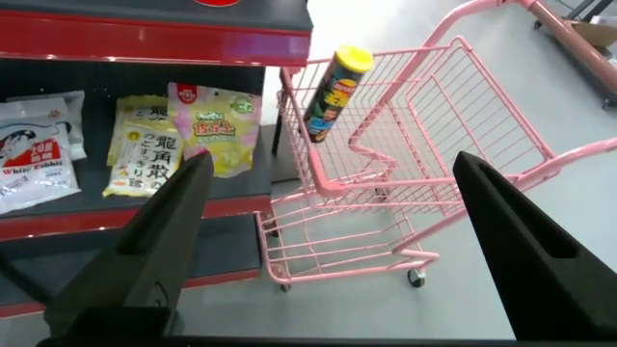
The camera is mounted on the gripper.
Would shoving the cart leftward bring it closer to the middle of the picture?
Yes
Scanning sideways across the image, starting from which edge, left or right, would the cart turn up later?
Left
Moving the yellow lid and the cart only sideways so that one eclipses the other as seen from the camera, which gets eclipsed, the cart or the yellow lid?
The cart
